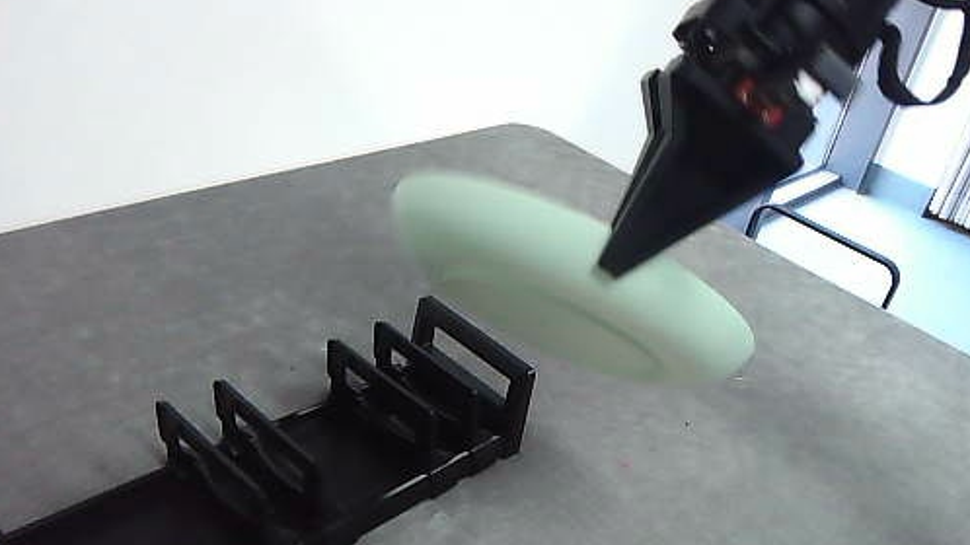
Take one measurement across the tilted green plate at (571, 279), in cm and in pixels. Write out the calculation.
True span: about 19.3 cm
Opposite edges: (393, 215), (749, 358)
Span in the image = sqrt((749 - 393)^2 + (358 - 215)^2) = 384 px
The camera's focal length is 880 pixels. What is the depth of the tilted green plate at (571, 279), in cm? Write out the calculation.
Distance from the camera = focal length * true span / span in the image = 880 * 19.3 / 384 = 44.2 cm
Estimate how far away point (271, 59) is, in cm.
89.1
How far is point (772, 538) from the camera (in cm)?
67.9
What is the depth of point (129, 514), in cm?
55.6
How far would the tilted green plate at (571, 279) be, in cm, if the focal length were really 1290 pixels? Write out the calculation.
Distance from the camera = focal length * true span / span in the image = 1290 * 19.3 / 384 = 64.8 cm
